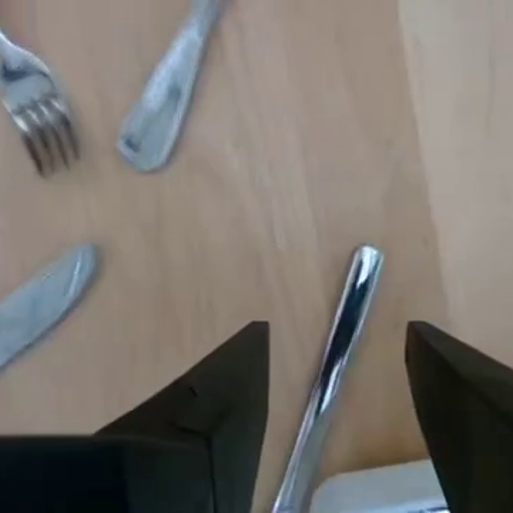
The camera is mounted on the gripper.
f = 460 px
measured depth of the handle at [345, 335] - 181 mm
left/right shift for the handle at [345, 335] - right: 9 mm
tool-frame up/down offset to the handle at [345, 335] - down: 36 mm
